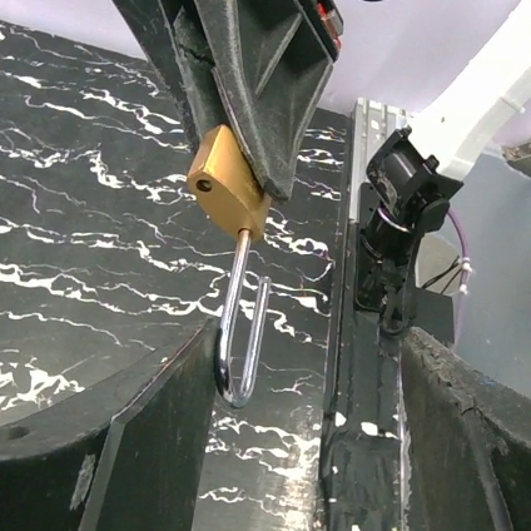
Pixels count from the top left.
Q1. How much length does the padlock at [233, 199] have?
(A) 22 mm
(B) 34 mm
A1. B

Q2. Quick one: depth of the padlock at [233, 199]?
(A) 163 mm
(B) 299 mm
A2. A

